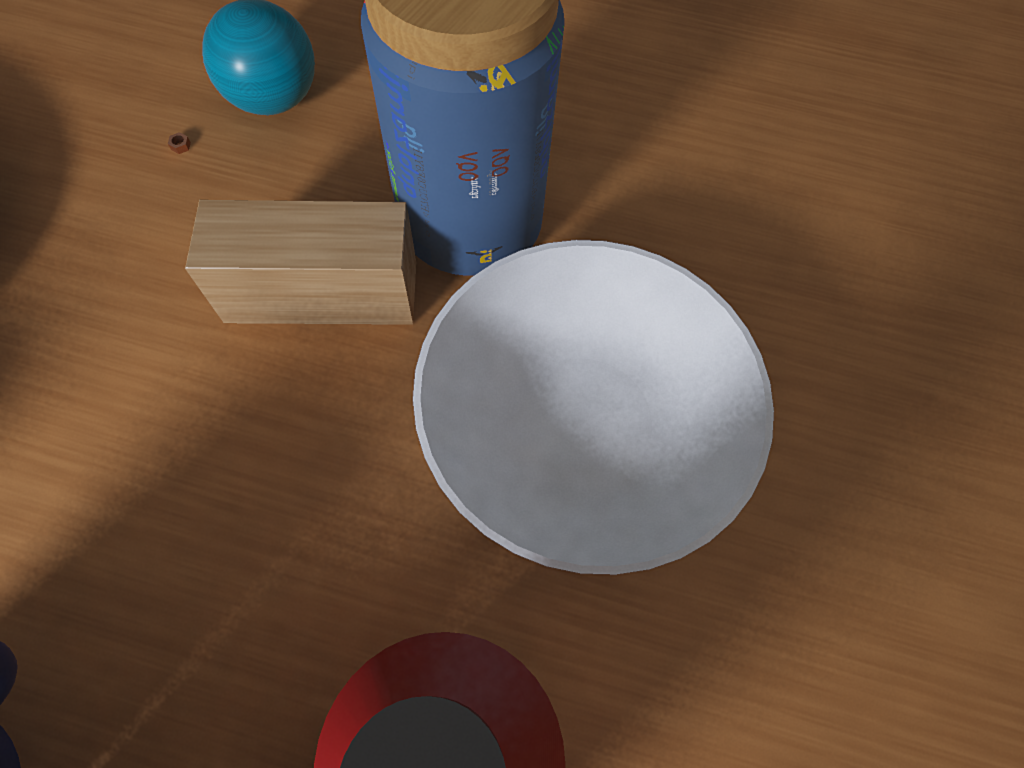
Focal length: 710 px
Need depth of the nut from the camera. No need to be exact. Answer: ~392 mm
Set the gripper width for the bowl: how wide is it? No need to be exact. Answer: ~149 mm
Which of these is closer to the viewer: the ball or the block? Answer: The block
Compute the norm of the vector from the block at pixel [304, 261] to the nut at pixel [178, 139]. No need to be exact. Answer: ~150 mm
